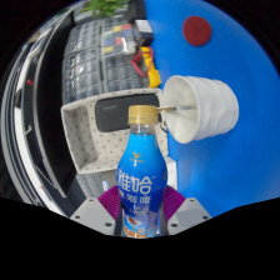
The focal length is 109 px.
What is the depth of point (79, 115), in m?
0.37
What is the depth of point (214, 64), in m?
0.12
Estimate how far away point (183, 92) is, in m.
0.14
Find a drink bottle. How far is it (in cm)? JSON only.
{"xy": [140, 175], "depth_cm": 8.4}
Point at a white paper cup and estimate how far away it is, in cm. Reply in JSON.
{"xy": [200, 107], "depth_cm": 8.5}
